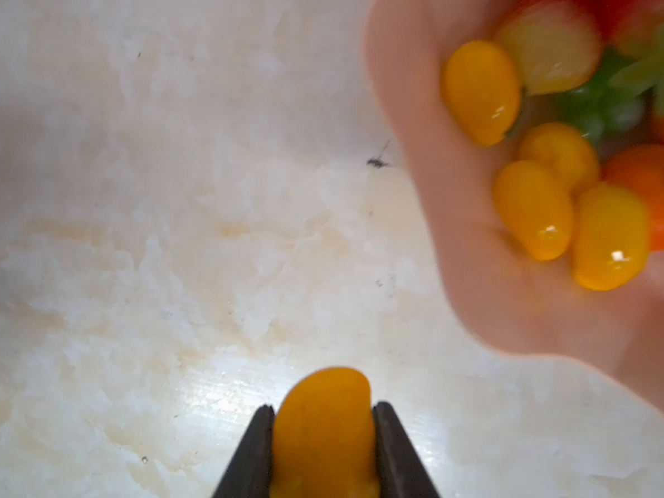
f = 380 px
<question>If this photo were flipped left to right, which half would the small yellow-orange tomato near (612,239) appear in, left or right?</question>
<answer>Left</answer>
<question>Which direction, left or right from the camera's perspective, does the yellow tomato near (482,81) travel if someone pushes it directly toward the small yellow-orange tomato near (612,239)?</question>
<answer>Right</answer>
